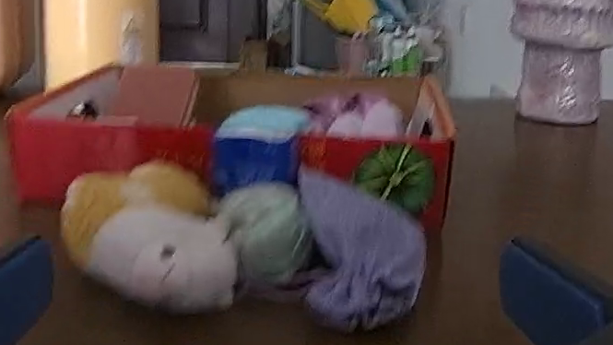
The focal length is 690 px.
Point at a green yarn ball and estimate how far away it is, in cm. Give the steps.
Position in the image: (274, 226)
Opposite edges: (251, 186), (287, 286)
Size in the image = √((287 − 251)² + (286 − 186)²) = 106 px
Physical size ≈ 6.3 cm
Depth = focal length × physical size / size in the image = 690 × 6.3 / 106 = 41.0 cm
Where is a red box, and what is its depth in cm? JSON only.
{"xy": [112, 148], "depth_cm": 47.6}
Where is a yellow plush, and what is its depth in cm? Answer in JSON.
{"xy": [131, 198], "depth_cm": 37.6}
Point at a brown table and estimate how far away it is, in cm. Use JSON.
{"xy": [601, 152], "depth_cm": 65.4}
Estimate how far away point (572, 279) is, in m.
0.10
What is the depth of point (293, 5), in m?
3.41
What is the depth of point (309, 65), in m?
3.39
